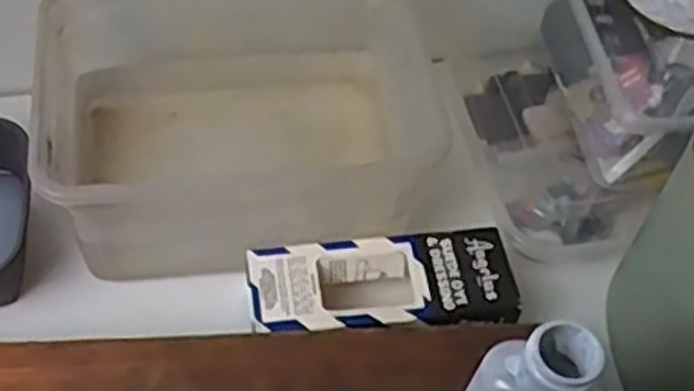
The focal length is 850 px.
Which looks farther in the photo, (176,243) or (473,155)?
(473,155)

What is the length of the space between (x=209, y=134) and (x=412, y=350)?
21.3 cm

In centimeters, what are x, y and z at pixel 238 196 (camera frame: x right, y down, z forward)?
(-5.8, 0.0, 45.0)

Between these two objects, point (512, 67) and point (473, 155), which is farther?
point (512, 67)

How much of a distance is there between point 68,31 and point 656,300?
13.79 inches

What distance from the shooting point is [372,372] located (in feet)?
1.381

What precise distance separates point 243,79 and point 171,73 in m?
0.045

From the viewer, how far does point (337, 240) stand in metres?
0.471

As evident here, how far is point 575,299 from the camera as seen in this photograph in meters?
0.492

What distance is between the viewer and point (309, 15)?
525mm

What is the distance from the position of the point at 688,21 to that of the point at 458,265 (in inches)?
6.65

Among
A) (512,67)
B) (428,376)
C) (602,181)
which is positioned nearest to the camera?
(428,376)

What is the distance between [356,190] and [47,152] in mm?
162

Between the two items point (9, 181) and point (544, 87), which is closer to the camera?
point (9, 181)

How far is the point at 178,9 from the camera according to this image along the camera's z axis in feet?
1.695

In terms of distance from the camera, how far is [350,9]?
517 millimetres

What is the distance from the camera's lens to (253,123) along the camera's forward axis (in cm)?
55.4

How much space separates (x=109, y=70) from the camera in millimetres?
523

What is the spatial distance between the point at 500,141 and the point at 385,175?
0.104 metres

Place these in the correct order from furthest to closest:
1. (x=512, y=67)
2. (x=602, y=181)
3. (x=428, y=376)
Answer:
(x=512, y=67), (x=602, y=181), (x=428, y=376)

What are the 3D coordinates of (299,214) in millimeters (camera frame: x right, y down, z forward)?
(-26, 10, 463)

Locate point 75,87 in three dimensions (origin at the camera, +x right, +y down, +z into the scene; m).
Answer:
(-0.167, -0.067, 0.513)

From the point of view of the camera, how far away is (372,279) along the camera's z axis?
1.557 ft
